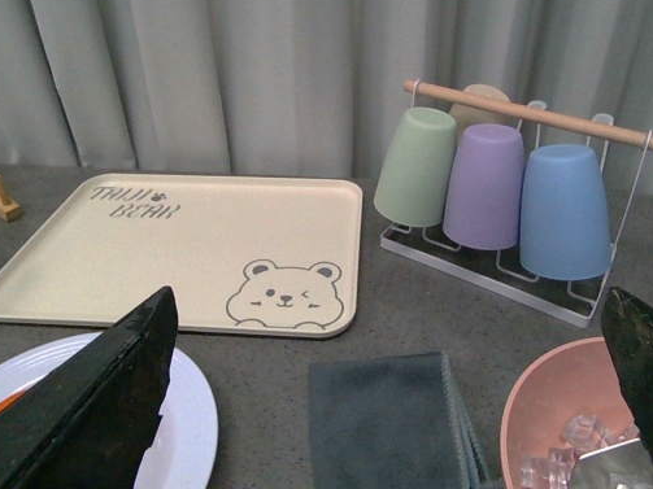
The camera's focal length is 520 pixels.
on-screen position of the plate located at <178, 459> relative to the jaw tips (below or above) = below
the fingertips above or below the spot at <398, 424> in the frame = above
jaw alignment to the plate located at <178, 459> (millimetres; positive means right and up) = (-120, -279)
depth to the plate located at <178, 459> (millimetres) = 361
